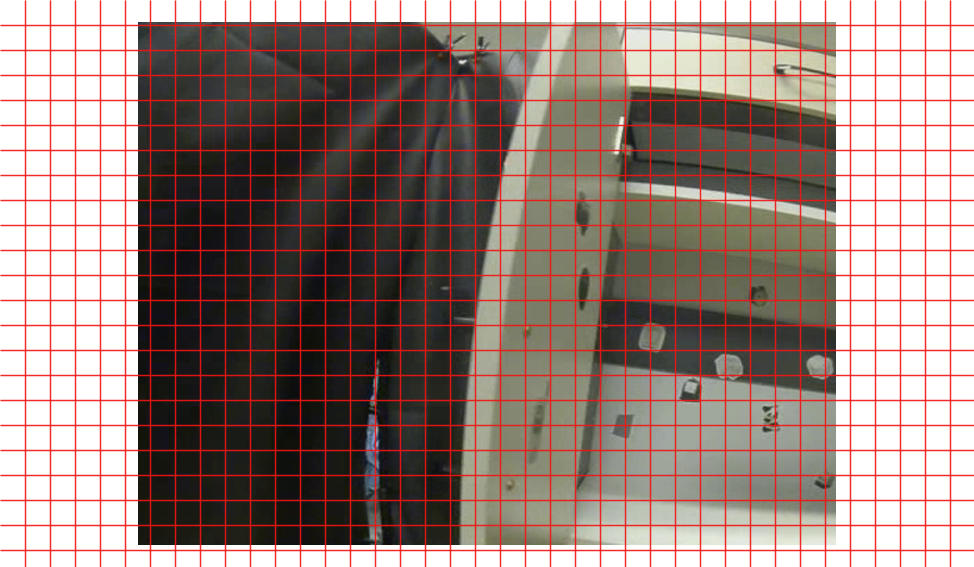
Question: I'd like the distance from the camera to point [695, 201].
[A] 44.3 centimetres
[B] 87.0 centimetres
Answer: A

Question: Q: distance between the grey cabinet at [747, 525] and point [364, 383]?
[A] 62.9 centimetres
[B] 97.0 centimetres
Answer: A

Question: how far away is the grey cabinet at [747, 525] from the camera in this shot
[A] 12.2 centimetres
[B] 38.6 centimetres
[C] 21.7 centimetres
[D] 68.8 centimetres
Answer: B

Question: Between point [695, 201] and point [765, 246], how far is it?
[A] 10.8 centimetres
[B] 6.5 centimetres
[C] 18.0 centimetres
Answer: C

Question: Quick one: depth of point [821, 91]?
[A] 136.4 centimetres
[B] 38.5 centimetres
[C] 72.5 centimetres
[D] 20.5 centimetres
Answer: B

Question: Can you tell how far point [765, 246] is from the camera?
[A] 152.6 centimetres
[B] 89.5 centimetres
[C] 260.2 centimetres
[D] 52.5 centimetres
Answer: D

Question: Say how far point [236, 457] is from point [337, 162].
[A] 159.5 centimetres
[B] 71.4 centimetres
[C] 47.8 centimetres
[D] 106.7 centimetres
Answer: C

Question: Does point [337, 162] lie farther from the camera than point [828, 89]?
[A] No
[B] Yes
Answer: B

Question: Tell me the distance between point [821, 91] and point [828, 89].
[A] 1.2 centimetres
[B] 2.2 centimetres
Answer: A

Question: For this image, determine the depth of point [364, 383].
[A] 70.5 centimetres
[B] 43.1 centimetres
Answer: A

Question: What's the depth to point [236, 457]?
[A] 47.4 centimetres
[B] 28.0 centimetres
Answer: A

